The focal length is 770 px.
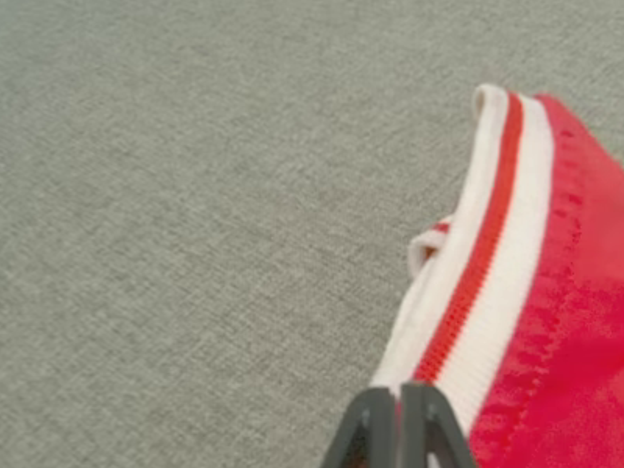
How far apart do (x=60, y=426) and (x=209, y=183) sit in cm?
8.0

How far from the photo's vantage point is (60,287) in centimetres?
19.6

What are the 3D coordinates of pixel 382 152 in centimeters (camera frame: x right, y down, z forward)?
(1.9, -2.2, 21.4)

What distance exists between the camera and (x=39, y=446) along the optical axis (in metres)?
0.159

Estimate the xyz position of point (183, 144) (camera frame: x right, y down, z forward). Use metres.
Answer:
(-0.037, -0.025, 0.234)

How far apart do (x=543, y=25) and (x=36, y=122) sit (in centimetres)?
16.7

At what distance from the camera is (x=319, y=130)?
8.99 inches

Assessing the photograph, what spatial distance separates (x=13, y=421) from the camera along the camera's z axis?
16.6cm

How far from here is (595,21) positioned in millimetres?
257

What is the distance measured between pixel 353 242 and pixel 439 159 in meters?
0.038

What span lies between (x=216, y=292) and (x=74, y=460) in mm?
50

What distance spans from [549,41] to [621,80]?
3.3cm

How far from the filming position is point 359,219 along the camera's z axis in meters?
0.193

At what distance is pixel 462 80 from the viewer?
9.35 inches

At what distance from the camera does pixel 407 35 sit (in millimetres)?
267

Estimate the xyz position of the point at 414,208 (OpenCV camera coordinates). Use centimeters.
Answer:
(2.5, -0.6, 19.3)

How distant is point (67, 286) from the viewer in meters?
0.195
